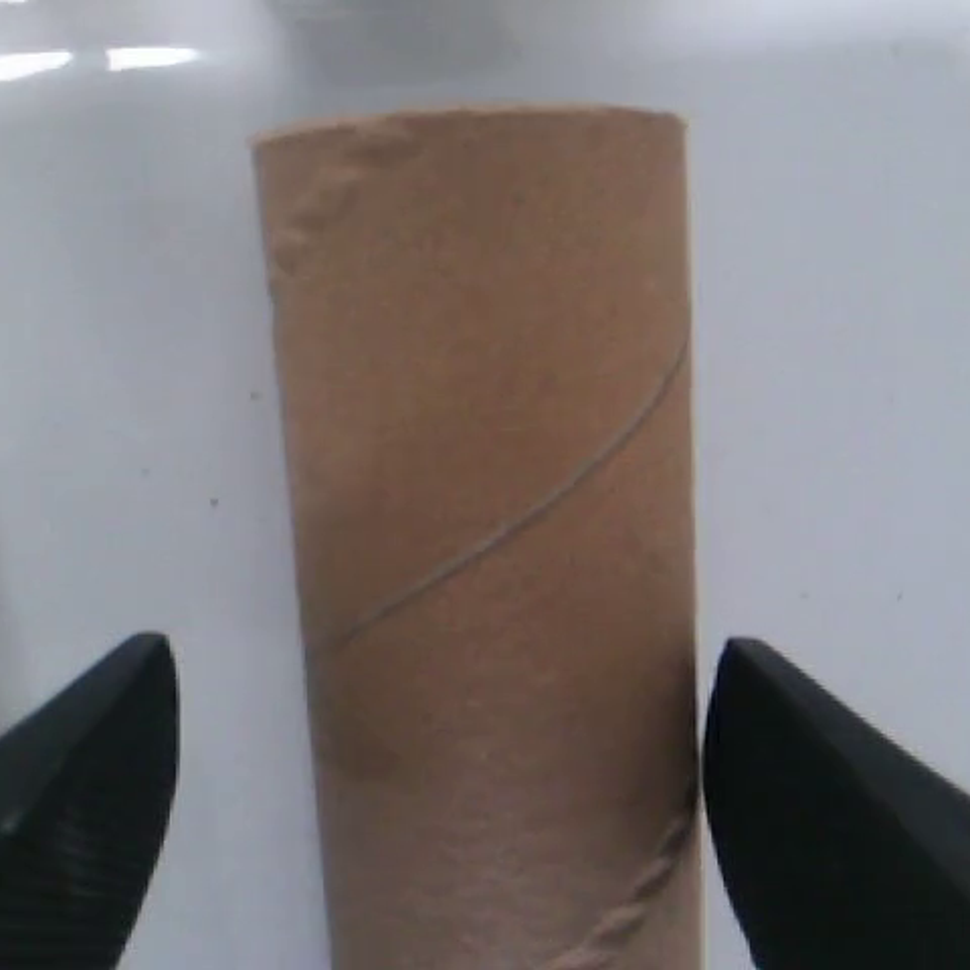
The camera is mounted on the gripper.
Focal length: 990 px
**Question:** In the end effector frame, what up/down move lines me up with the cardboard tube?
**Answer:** Up by 5.4 centimeters.

